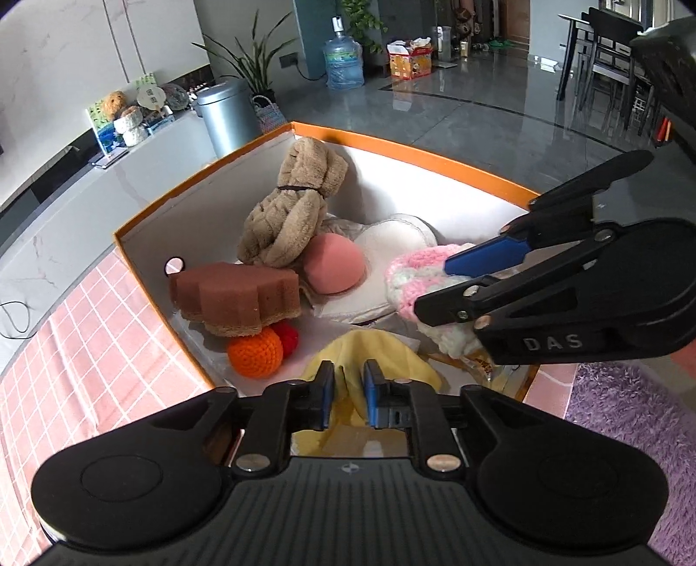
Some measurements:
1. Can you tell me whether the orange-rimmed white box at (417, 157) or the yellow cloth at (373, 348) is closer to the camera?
The yellow cloth
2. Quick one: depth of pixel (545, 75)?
239.2 centimetres
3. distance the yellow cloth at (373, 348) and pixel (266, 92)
180.9 centimetres
